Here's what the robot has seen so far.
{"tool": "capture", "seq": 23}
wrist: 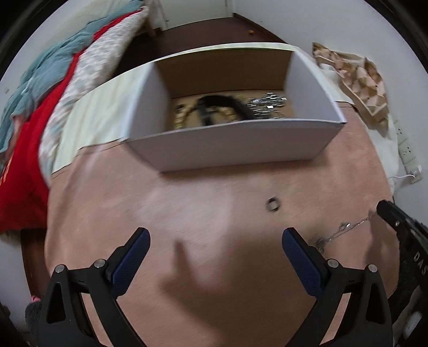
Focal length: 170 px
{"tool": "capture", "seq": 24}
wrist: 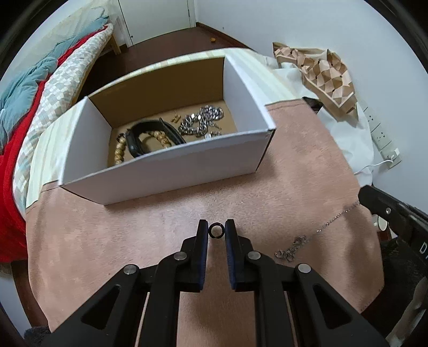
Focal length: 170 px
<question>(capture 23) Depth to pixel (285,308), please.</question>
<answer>Around 11.7 centimeters</answer>
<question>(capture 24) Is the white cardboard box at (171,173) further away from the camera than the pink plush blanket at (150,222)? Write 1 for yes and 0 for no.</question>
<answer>0</answer>
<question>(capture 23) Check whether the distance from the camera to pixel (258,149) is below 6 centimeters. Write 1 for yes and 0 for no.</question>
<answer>0</answer>
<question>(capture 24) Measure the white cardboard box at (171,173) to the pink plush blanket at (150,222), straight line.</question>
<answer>Around 6.1 centimeters</answer>
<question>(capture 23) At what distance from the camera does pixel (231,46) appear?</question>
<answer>Around 25.7 centimeters</answer>
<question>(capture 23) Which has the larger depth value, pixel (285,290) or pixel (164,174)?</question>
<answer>Pixel (164,174)</answer>
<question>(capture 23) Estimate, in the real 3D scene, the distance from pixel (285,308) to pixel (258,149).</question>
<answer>Around 16.2 centimeters</answer>
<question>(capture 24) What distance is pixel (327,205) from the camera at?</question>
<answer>Around 15.3 centimeters</answer>
